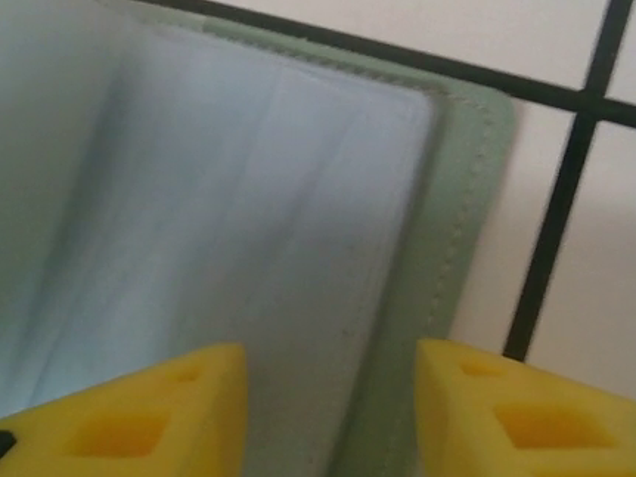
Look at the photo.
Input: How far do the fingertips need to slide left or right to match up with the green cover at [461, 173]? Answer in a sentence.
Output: The side offset from the fingertips to the green cover at [461, 173] works out to 2.2 cm right.
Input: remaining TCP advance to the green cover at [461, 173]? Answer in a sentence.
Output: The along-axis distance from the fingertips to the green cover at [461, 173] works out to 2.0 cm.
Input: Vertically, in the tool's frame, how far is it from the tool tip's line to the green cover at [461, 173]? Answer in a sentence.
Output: Looking through the wrist camera, the vertical separation between the gripper's forward line and the green cover at [461, 173] is 2.5 cm up.
